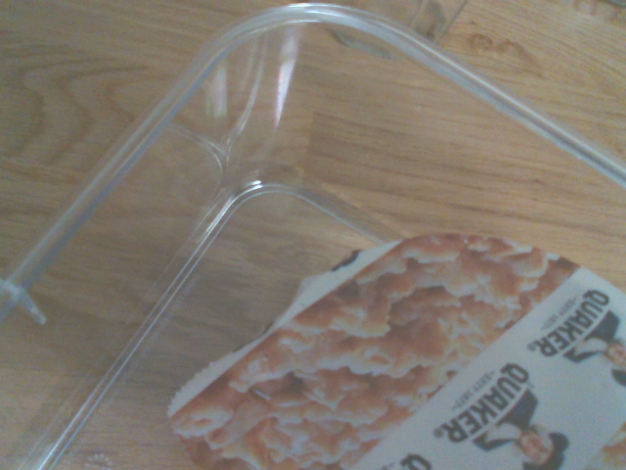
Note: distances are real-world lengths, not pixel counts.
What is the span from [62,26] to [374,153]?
0.423 ft

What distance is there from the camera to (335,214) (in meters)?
0.227

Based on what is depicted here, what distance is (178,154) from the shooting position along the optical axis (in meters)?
0.219

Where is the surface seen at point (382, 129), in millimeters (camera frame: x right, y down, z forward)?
(29, -42, 248)

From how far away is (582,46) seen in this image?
0.976 ft

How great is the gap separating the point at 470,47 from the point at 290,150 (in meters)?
0.108

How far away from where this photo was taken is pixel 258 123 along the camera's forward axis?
0.766ft

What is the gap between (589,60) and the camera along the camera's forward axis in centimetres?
29.5

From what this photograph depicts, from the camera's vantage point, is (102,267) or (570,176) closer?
(102,267)

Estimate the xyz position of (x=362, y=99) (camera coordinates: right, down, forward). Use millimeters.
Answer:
(20, -55, 251)

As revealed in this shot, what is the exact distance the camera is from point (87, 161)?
0.209m

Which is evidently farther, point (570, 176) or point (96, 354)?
point (570, 176)

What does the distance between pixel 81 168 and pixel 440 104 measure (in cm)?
15.0

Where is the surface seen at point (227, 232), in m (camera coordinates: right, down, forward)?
(-0.031, 0.001, 0.213)

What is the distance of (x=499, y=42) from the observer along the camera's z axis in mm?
283

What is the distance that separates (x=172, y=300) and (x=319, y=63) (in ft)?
0.390

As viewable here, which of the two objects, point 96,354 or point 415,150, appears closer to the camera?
point 96,354

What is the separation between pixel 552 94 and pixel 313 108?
0.118 meters

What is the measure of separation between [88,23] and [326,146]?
10.2cm

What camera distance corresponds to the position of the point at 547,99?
0.912 feet

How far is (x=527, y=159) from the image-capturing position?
262 mm
